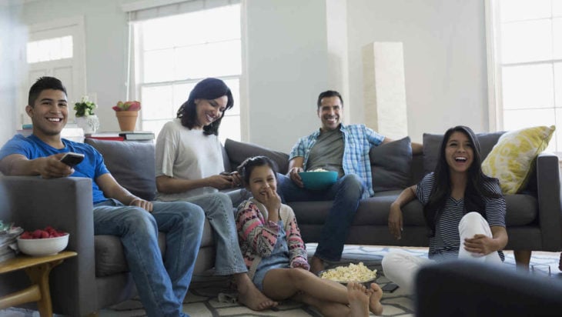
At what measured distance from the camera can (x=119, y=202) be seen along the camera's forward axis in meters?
2.29

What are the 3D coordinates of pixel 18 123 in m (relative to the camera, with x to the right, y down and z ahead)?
(-0.19, -0.02, 0.38)

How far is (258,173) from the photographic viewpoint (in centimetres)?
252

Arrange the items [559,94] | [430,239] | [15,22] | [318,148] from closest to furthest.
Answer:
[15,22] < [430,239] < [318,148] < [559,94]

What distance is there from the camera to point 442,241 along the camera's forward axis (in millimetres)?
2375

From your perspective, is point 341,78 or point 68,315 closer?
point 68,315

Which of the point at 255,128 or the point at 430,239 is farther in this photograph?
the point at 255,128

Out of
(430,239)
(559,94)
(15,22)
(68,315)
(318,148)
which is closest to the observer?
(15,22)

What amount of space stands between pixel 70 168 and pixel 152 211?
1.55 ft

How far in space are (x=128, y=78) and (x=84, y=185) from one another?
4175 mm

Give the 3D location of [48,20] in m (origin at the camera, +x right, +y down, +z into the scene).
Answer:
(-0.20, -0.12, 0.48)

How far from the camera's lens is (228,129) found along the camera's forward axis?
5.48 metres

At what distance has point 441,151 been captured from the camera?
2.49 meters

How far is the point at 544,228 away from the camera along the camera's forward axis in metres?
2.70

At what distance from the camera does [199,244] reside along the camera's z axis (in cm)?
219

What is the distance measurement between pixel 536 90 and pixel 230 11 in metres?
2.93

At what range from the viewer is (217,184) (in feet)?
8.38

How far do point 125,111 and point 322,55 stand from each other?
1840 mm

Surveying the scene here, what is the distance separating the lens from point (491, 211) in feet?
7.73

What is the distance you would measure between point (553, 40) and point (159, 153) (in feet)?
12.1

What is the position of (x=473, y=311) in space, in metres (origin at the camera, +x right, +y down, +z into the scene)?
(0.11, 0.08, 0.30)

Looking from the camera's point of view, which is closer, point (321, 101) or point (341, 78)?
point (321, 101)

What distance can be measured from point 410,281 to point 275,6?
4887 millimetres
